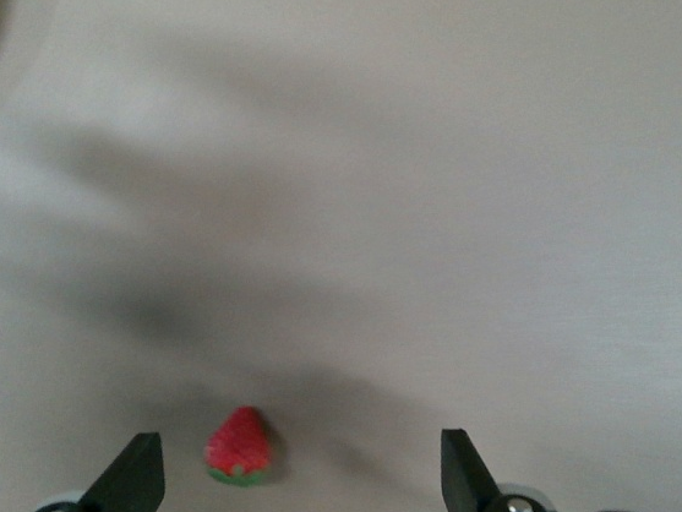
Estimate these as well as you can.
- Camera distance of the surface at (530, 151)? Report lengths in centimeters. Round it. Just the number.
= 24
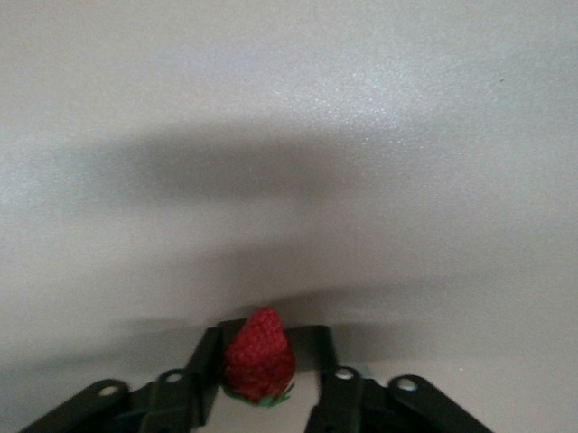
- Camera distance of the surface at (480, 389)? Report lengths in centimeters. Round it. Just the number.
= 15
